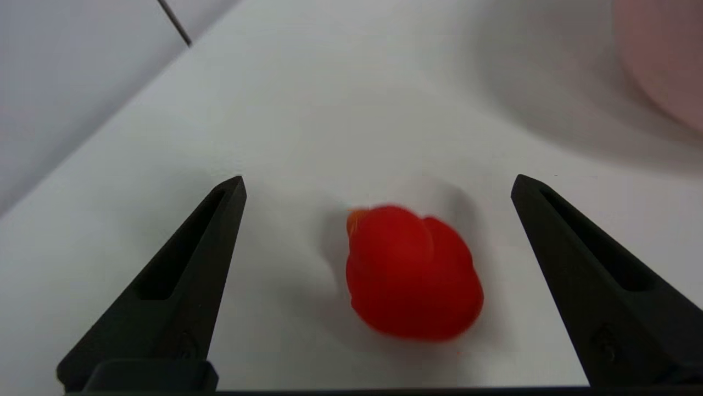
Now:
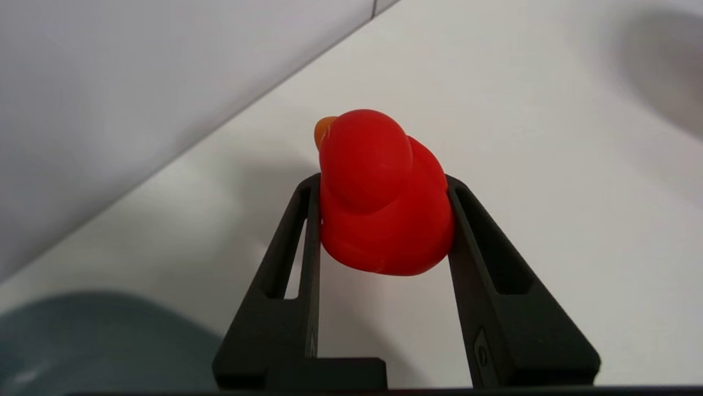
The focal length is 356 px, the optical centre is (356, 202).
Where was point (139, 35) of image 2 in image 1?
out of view
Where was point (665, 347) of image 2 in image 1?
out of view
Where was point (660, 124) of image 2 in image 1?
[512, 127]
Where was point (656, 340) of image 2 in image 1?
out of view
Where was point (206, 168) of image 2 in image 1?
out of view
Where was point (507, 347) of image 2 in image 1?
on the gripper
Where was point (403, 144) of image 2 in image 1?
on the gripper
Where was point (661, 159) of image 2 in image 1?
[496, 182]
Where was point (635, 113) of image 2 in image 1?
[479, 116]
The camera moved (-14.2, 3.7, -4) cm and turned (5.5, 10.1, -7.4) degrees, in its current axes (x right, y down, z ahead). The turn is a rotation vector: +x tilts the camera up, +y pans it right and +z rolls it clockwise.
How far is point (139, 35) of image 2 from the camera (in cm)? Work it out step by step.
In image 1: out of view, so can't triangulate
Depth by eye ~ 12.3 cm
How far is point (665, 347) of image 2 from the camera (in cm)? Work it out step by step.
In image 1: out of view, so can't triangulate
Depth by eye ~ 14.8 cm
